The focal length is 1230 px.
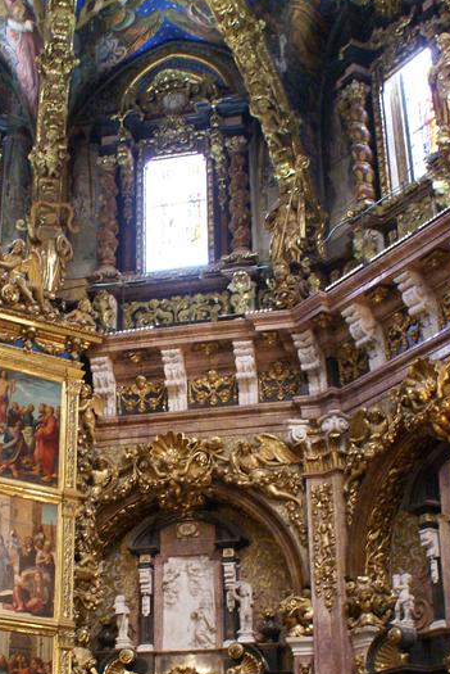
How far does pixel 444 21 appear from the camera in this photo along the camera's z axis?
18.9 m

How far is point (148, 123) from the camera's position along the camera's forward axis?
2227 cm

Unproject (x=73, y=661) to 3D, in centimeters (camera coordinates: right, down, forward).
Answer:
(-219, 472, 1757)

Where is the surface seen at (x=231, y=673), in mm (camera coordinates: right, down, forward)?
(99, 4914, 17842)

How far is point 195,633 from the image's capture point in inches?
732

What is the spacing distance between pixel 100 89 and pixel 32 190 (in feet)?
9.66

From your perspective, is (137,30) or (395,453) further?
(137,30)

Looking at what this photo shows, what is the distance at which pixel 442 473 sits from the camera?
17.2 m

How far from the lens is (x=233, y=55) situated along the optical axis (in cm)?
2050

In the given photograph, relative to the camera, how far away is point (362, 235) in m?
19.2

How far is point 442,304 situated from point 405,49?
475cm

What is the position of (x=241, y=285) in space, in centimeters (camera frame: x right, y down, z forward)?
(26, -81, 1997)

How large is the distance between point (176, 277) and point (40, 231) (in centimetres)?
238

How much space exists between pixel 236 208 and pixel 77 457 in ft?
16.8

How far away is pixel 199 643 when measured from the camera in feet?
60.7

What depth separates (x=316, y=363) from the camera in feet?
62.4

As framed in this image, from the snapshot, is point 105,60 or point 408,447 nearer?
point 408,447

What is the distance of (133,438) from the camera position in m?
19.6

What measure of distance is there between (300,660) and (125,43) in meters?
11.3

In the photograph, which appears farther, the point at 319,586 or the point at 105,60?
the point at 105,60

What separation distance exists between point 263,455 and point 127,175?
19.6 ft
